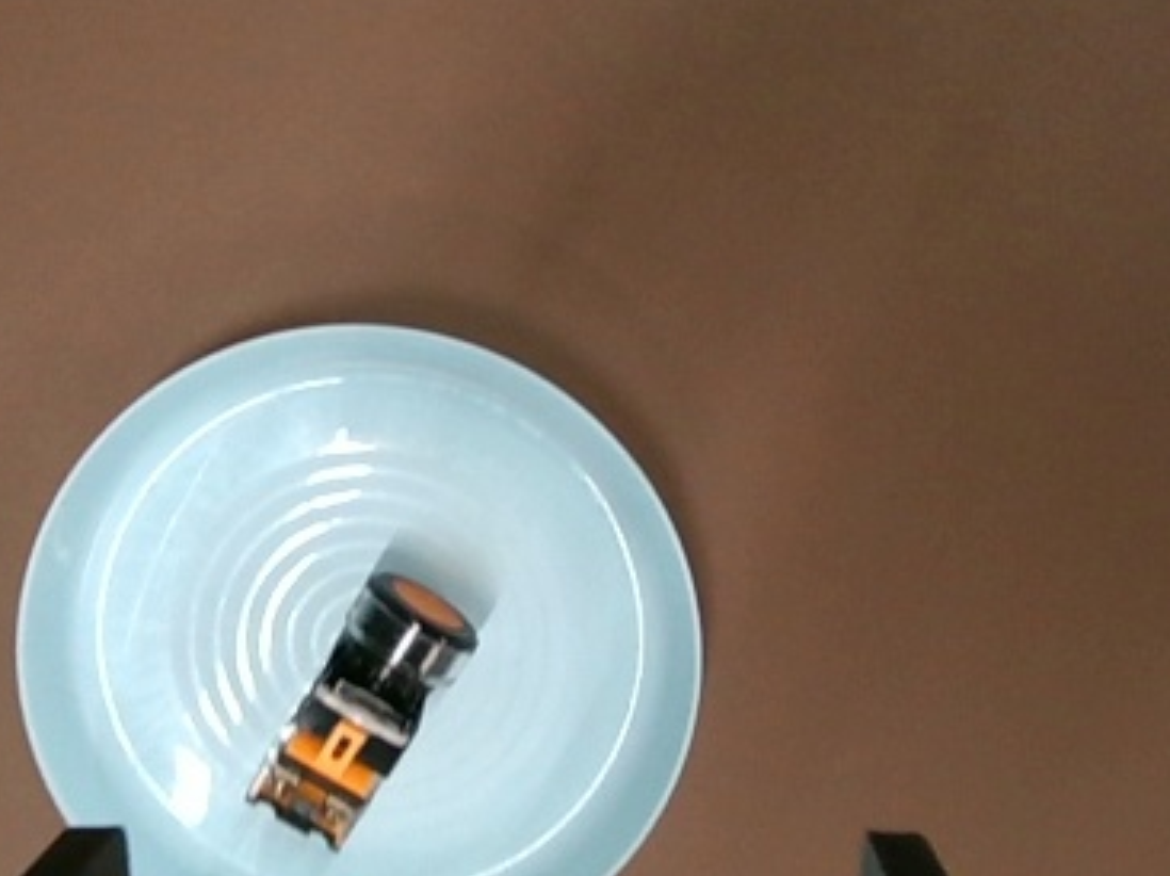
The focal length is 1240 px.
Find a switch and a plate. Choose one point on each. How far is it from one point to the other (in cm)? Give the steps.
Switch: pixel (366, 701), depth: about 32.1 cm
Plate: pixel (599, 484), depth: about 33.9 cm
Difference across the image: about 8.2 cm
Depth difference = 33.9 - 32.1 = 1.8 cm
Total distance = sqrt(difference across the image^2 + depth difference^2) = sqrt(8.2^2 + 1.8^2) = 8.4 cm
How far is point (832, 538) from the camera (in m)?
0.357
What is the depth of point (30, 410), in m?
0.343
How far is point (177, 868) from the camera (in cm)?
35.1
